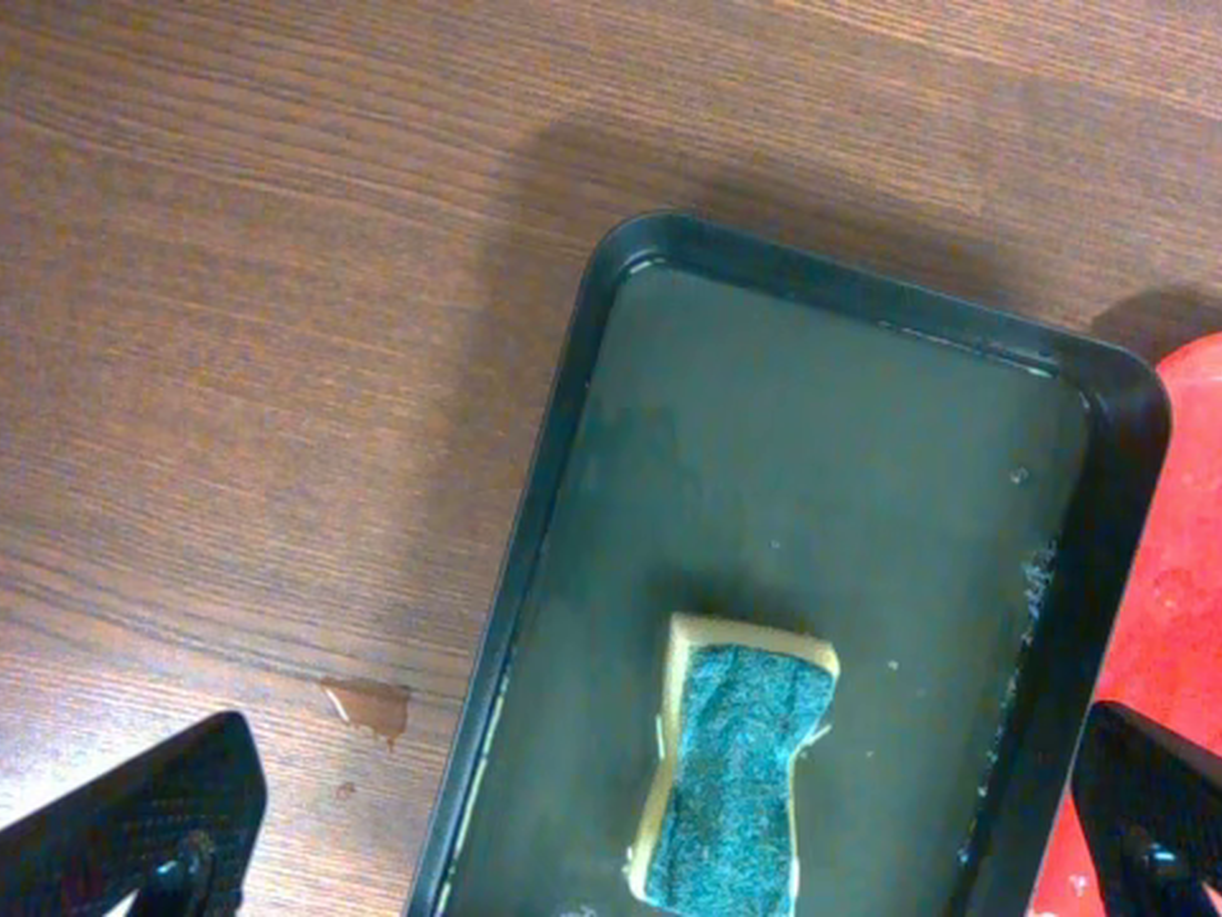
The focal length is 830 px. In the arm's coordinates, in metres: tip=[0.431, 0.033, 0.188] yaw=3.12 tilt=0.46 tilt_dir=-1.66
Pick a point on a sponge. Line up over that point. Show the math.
Sponge: pixel (749, 686)
Where the gripper would land: (653, 556)
Offset right in the image ~ 0.031 m
Offset up in the image ~ -0.038 m
Image right, in the arm's axes = (cos(yaw), sin(yaw)) = (cos(3.12), sin(3.12)) = (-1.000, 0.022)
Image up, in the arm's axes = (-sin(yaw), cos(yaw)) = (-0.022, -1.000)
Move = offset right * image right + offset up * image up = 0.031 * (-1.000, 0.022) + (-0.038) * (-0.022, -1.000) = (-0.030, 0.039) m
Goal = tip + move = (0.431, 0.033) + (-0.030, 0.039) = (0.401, 0.072) m
Distance to move = sqrt((-0.030)**2 + 0.039**2) = 0.049 m
Lined up to begin with (within 0.02 m)? 0.049 >= 0.02, so no
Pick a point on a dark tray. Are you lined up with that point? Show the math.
Dark tray: pixel (851, 457)
Where the gripper would land: (653, 556)
Offset right in the image ~ 0.069 m
Offset up in the image ~ 0.036 m
Image right, in the arm's axes = (cos(yaw), sin(yaw)) = (cos(3.12), sin(3.12)) = (-1.000, 0.022)
Image up, in the arm's axes = (-sin(yaw), cos(yaw)) = (-0.022, -1.000)
Move = offset right * image right + offset up * image up = 0.069 * (-1.000, 0.022) + 0.036 * (-0.022, -1.000) = (-0.070, -0.034) m
Goal = tip + move = (0.431, 0.033) + (-0.070, -0.034) = (0.361, -0.001) m
Distance to move = sqrt((-0.070)**2 + (-0.034)**2) = 0.078 m
Lined up (within 0.02 m)? 0.078 >= 0.02, so no
